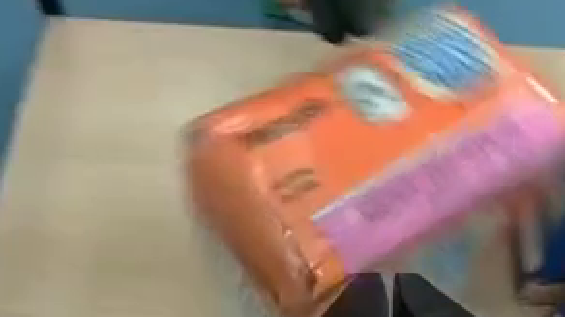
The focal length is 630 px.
Tell me the distance between the camera and the surface at x=213, y=182.
The camera depth at the surface at x=213, y=182 is 11.5cm.
Tell me the distance between the camera and the surface at x=308, y=281.
The camera depth at the surface at x=308, y=281 is 10.0cm.
Tell me the distance between the camera and the surface at x=560, y=55.
The camera depth at the surface at x=560, y=55 is 30.0cm.
Tell me the distance between the camera and the surface at x=173, y=298.
The camera depth at the surface at x=173, y=298 is 22.6cm.
Tell me the distance between the camera and the surface at x=29, y=14.
The camera depth at the surface at x=29, y=14 is 35.8cm.
Tell me the distance between the camera and the surface at x=266, y=149.
The camera depth at the surface at x=266, y=149 is 11.3cm.
Work out how far the surface at x=35, y=12 is from the camera's viewpoint.
The surface at x=35, y=12 lies at roughly 35.9cm from the camera.
